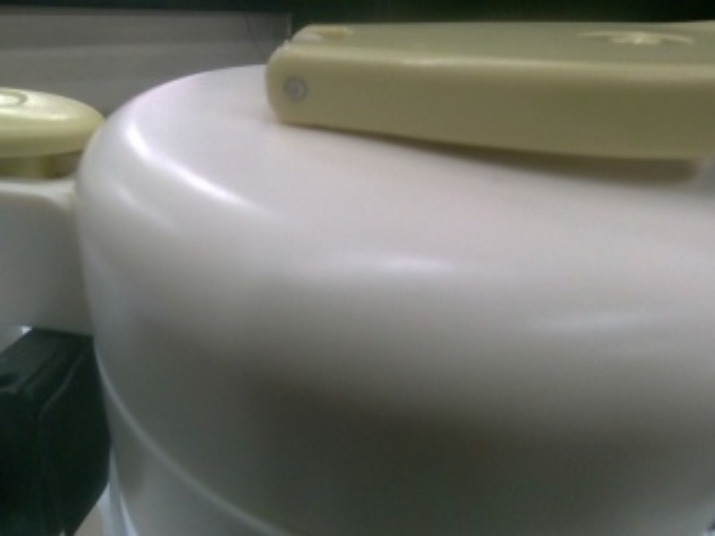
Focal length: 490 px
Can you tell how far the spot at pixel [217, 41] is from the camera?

about 132.7 centimetres

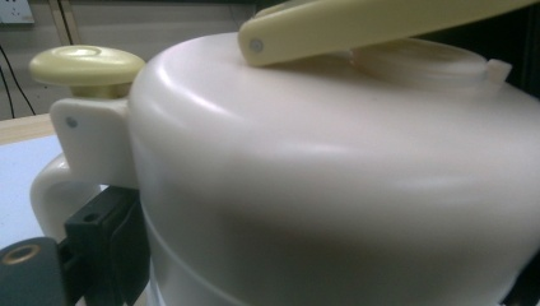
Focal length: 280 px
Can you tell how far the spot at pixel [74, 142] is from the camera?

about 7.3 centimetres

